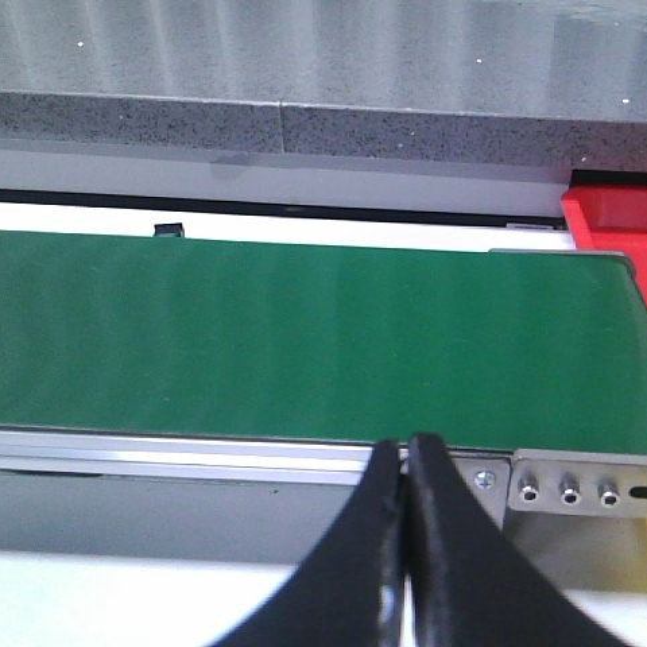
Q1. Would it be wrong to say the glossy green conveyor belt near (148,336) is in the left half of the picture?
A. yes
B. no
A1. B

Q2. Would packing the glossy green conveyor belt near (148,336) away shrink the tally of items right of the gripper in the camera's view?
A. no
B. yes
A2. A

